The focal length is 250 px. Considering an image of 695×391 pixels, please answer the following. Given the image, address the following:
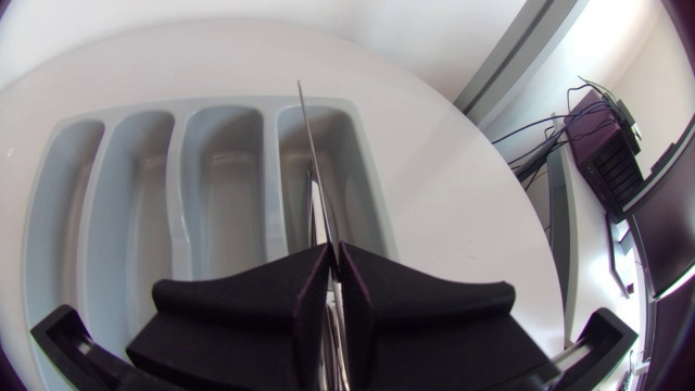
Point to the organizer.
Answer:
(66, 196)

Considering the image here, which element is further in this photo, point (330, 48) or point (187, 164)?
point (330, 48)

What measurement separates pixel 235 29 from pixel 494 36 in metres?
0.589

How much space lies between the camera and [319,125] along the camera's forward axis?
0.188 metres

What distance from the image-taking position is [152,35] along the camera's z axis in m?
0.274

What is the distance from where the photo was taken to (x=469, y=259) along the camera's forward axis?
0.216m

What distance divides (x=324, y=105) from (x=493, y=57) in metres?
0.302

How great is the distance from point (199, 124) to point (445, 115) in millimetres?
315

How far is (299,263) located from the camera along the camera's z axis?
6.9cm

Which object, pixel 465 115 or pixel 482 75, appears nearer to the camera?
pixel 482 75

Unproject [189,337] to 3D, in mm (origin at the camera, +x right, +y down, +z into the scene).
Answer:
(-30, 31, 36)

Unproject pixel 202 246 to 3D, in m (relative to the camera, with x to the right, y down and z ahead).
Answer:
(-0.098, 0.046, 0.157)

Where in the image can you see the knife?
(317, 177)

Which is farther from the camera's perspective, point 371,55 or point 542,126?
point 542,126

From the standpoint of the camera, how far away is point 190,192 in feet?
0.503

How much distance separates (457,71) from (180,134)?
65.1 centimetres

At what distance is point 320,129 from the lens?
190mm

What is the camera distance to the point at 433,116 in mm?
316

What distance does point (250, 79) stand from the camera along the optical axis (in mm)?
262
